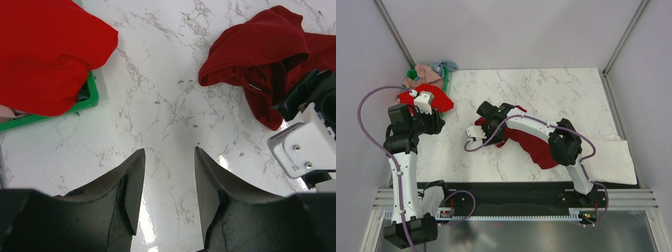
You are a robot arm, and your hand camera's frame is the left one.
Measured along the approach axis, the fingertips are short of the crate near x=90, y=100 by 158mm.
Only counting the approach direction, the red shirt near x=47, y=52 is forward of the fingertip plane by 161mm.
Relative to the end effector, the crate near x=90, y=100 falls on the left.
